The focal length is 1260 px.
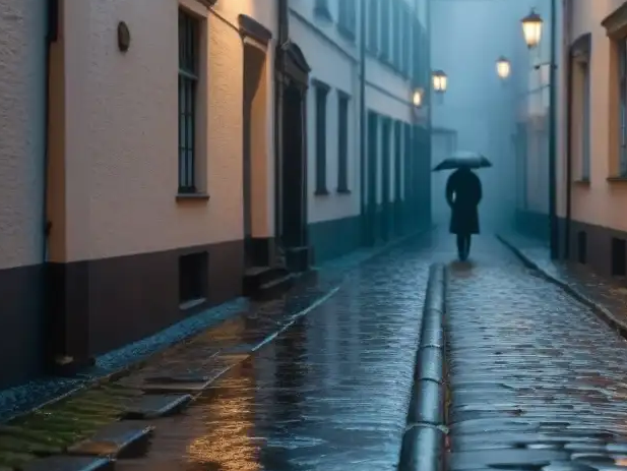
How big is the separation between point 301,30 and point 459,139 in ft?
106

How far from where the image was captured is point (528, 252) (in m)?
24.1

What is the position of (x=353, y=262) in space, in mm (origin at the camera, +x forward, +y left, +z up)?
(21895, -688, -475)

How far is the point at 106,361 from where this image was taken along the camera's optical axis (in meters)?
9.52

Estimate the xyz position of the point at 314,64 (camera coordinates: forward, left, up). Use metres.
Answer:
(20.55, -0.02, 2.78)

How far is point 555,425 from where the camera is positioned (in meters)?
6.87

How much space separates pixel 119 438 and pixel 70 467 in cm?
70

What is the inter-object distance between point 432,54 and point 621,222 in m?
35.9

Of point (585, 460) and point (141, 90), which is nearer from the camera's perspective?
point (585, 460)

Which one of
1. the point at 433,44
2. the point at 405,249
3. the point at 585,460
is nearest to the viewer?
the point at 585,460

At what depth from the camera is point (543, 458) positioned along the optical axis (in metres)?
6.07

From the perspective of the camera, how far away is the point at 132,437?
6.50m

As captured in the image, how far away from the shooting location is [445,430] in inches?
269

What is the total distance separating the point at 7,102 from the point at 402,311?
20.6 feet

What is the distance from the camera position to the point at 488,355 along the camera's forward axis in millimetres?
9725

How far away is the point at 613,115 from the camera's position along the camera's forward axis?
1669 centimetres

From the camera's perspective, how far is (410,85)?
36.0 metres

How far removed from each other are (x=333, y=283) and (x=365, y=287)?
26.3 inches

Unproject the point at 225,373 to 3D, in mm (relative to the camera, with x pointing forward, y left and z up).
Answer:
(8844, 616, -963)

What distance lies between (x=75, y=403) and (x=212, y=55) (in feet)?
21.4

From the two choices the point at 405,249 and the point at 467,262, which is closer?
the point at 467,262

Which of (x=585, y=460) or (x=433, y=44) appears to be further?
(x=433, y=44)

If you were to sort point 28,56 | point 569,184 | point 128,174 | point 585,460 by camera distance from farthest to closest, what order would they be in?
point 569,184, point 128,174, point 28,56, point 585,460
